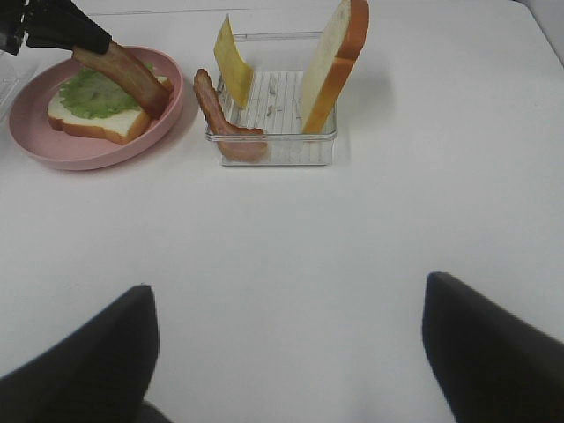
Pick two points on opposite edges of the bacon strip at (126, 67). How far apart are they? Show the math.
Actual span: about 3.5 cm
Edge pixels: (116, 82), (135, 57)
Span in pixels = sqrt((135 - 116)^2 + (82 - 57)^2) = 31 px
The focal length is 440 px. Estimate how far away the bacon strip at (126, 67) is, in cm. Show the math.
Depth = focal length * actual span / span in pixels = 440 * 3.5 / 31 = 49.7 cm
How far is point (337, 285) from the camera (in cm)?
38.1
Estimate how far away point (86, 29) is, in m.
0.44
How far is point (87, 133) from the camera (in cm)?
51.5
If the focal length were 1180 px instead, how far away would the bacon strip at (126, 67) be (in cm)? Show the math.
Depth = focal length * actual span / span in pixels = 1180 * 3.5 / 31 = 133.2 cm
